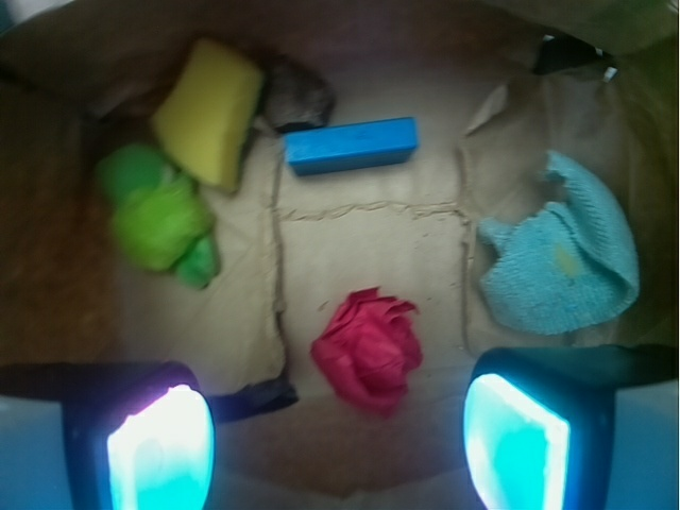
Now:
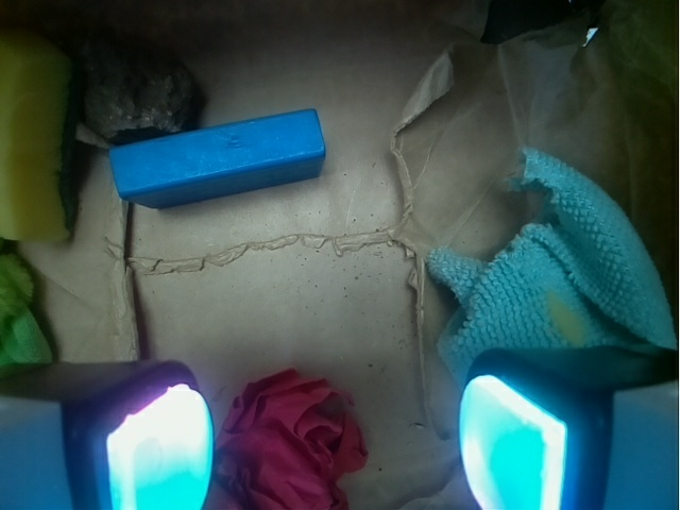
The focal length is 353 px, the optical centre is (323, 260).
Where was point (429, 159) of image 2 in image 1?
[486, 155]
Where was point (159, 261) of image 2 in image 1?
[294, 211]
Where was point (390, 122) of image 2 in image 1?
[460, 127]
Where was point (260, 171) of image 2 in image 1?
[374, 155]
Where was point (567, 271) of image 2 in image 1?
[572, 232]
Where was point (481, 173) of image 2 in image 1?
[524, 168]
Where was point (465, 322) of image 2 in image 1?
[499, 258]
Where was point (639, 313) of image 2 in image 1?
[610, 255]
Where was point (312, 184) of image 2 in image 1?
[401, 167]
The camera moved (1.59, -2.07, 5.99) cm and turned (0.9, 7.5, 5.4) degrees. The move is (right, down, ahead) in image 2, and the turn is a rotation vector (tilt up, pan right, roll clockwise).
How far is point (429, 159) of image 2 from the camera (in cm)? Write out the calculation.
Same point in image 1: (486, 155)
Lens distortion: small
Without the rotation = (486, 155) rotated by (-0.9, -7.5, -5.4) degrees = (423, 154)
Shift in x = 423 - 429 = -6 px, too small to triangulate
Depth: about 12.4 cm
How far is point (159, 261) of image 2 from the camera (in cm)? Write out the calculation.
Same point in image 1: (294, 211)
Lens distortion: small
Without the rotation = (294, 211) rotated by (-0.9, -7.5, -5.4) degrees = (243, 221)
Shift in x = 243 - 159 = 84 px
Pixels from centre = 243 - 323 = -80 px
Depth = (focal length * move right - pixels from centre * move ahead) / shift = (353 * 1.59 - (-80) * 5.99) / 84 = (561.27 - (-479.2)) / 84 = 1040.47 / 84 = 12.4 cm
